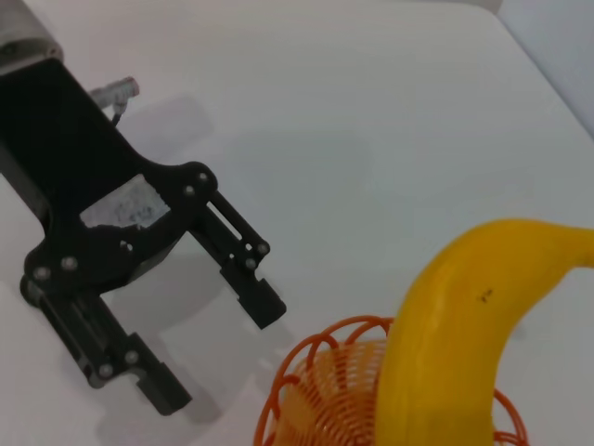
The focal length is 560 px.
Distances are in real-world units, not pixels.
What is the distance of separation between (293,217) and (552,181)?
0.677 feet

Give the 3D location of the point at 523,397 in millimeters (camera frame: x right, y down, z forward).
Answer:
(118, 93, 304)

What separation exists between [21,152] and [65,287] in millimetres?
46

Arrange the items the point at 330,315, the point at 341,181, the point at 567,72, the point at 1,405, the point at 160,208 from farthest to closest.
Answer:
the point at 567,72 > the point at 341,181 > the point at 330,315 > the point at 1,405 > the point at 160,208

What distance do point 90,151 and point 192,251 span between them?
14.4 centimetres

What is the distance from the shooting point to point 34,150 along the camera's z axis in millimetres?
183

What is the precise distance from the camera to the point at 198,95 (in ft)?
1.374

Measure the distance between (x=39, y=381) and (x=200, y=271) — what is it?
0.317 ft

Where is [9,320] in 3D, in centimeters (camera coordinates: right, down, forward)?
(-14.6, 4.8, 28.2)

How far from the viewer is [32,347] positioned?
27.5 cm

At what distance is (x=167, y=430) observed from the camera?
26.1 centimetres

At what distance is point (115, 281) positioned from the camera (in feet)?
0.603

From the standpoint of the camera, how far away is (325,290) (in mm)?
326

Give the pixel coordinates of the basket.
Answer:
(325, 381)

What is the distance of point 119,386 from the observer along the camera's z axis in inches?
10.64

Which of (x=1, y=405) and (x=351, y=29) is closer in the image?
(x=1, y=405)

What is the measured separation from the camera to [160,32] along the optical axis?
0.461 meters
